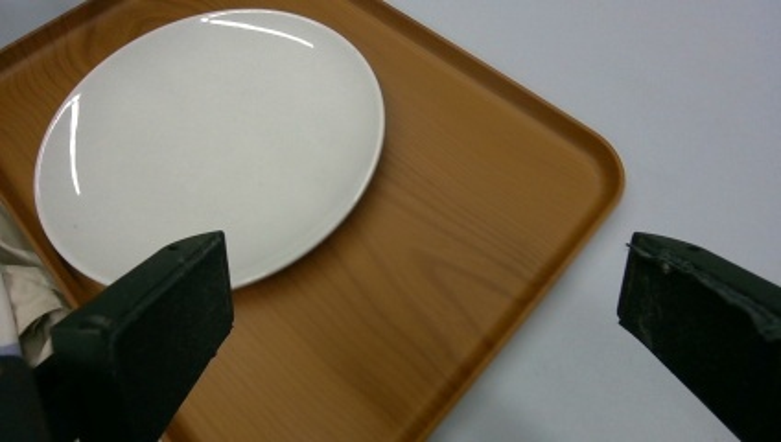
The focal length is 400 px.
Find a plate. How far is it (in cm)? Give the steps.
Pixel: (220, 129)
Edge pixels: (41, 148), (382, 148)
Size in pixels = 382 - 41 = 341 px
Physical size: about 20.5 cm
Distance from the camera = focal length * physical size / size in pixels = 400 * 20.5 / 341 = 24.0 cm
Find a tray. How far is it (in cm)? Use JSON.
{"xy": [479, 212], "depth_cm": 22.3}
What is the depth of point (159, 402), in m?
0.066
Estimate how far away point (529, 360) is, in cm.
19.3
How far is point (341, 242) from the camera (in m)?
0.219
